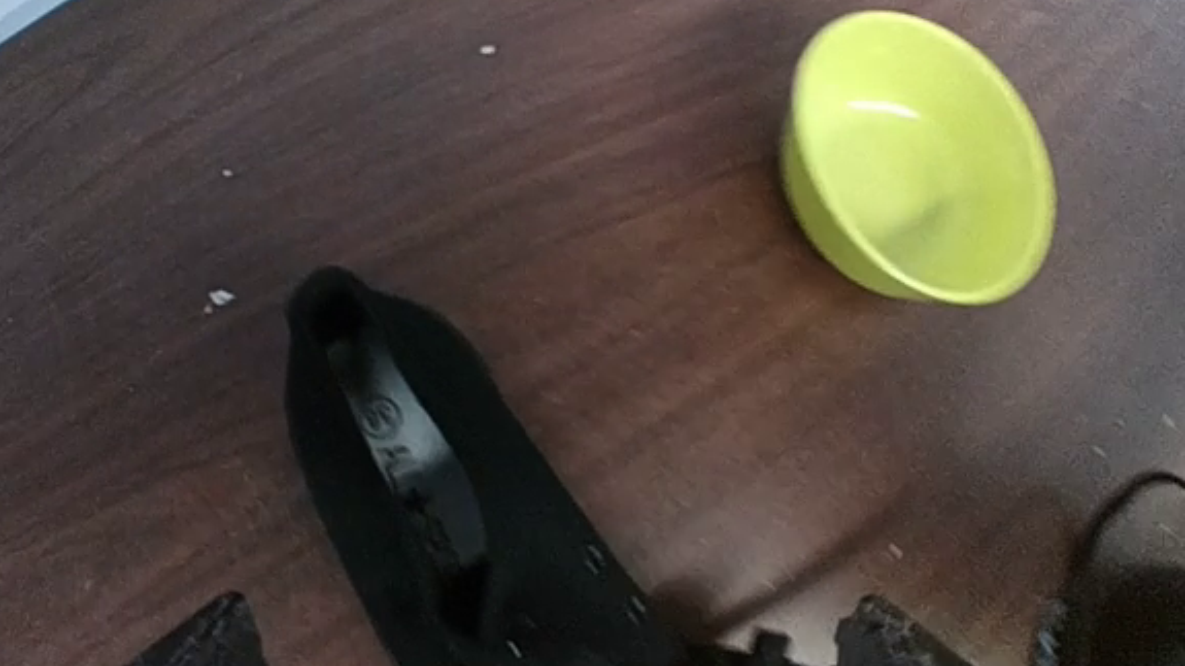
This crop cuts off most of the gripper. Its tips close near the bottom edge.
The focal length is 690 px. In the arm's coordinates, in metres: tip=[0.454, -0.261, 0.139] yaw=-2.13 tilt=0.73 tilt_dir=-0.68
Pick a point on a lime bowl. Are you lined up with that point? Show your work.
Lime bowl: at (918, 168)
Going straight down, the gripper lands at: (510, 563)
Error right in the image ≈ 0.165 m
Error up in the image ≈ 0.146 m
Image right, in the arm's axes = (cos(yaw), sin(yaw)) = (cos(-2.13), sin(-2.13)) = (-0.531, -0.848)
Image up, in the arm's axes = (-sin(yaw), cos(yaw)) = (0.848, -0.531)
Move = error right · image right + error up · image up = 0.165 · (-0.531, -0.848) + 0.146 · (0.848, -0.531) = (0.036, -0.217) m
Target = tip + move = (0.454, -0.261) + (0.036, -0.217) = (0.490, -0.478) m
Distance to move = √(0.036² + (-0.217)²) = 0.220 m
Lined up (within 0.02 m)? 0.220 ≥ 0.02, so no
